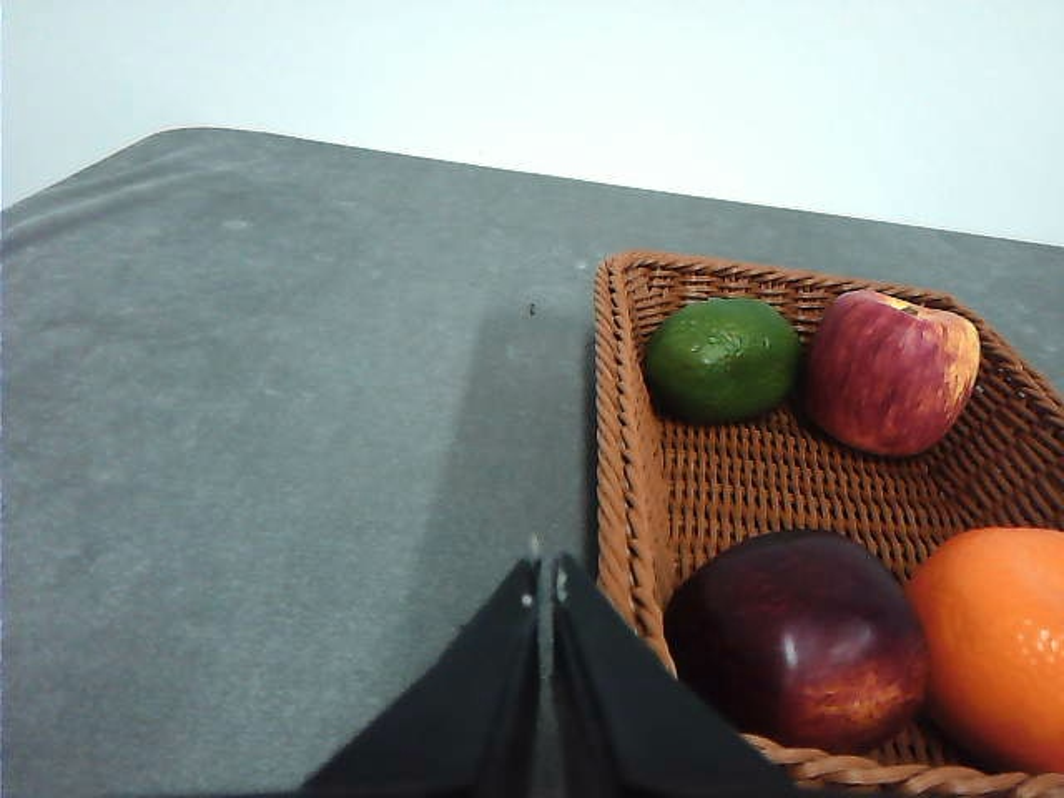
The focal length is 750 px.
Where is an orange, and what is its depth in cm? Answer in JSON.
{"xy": [988, 591], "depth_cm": 21.3}
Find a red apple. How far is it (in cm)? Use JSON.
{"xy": [891, 366], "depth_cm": 32.4}
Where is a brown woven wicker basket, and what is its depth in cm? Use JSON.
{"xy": [685, 491], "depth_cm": 32.0}
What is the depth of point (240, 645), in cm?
24.2
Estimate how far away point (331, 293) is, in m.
0.459
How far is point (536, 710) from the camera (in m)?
0.109
